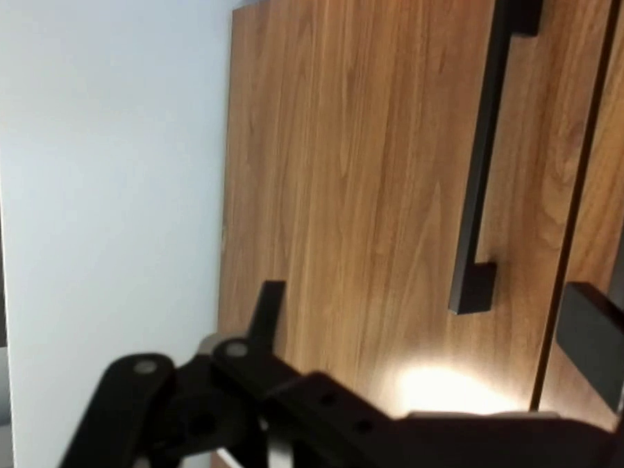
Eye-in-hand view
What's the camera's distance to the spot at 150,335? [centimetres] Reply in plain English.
The depth of the spot at 150,335 is 84.8 cm.
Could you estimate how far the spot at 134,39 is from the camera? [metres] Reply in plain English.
The distance from the camera to the spot at 134,39 is 0.737 m.
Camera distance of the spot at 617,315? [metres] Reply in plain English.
The spot at 617,315 lies at roughly 0.130 m from the camera.
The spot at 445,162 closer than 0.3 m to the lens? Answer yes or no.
no
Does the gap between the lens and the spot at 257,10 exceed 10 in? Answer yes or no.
yes
